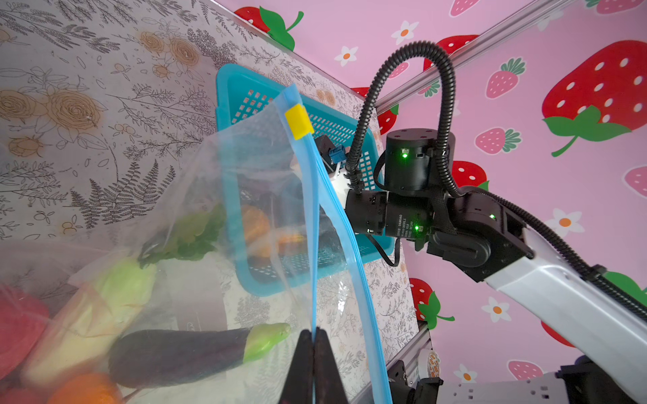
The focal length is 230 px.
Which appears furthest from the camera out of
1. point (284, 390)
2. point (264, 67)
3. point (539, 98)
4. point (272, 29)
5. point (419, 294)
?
point (419, 294)

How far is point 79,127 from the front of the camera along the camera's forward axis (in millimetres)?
249

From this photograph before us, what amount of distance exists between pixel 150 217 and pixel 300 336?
27.4 centimetres

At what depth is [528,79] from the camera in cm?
57.1

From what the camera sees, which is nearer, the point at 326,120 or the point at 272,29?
the point at 326,120

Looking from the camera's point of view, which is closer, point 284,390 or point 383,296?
point 284,390

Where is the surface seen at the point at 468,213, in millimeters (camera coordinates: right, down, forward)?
(167, 1, 243)

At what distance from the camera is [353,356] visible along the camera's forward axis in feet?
1.56

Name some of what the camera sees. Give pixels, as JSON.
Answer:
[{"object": "zipper", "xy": [312, 262]}]

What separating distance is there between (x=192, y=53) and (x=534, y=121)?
77.0 cm

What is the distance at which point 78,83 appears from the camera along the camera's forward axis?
0.26 metres

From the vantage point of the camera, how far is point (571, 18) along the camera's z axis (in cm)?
52.1

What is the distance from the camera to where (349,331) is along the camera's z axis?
485mm

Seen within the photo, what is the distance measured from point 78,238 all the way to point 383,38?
69.9 cm

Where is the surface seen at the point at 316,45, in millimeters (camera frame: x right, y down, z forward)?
(7, -387, 562)

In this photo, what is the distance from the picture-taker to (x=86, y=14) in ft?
0.90

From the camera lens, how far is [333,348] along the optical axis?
44.3 cm

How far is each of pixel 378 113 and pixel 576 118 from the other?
0.51 m
